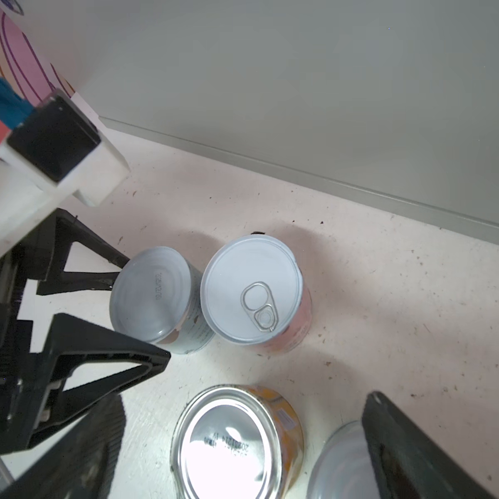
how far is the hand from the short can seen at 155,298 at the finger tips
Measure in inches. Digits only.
5.6

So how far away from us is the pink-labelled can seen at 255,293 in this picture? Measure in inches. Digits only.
7.6

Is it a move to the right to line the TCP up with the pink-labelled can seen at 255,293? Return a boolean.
True

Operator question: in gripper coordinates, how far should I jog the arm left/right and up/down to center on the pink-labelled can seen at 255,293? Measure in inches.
0.4 right / 1.0 down

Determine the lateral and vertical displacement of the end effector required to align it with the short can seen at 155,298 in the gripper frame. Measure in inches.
2.6 left / 1.8 down

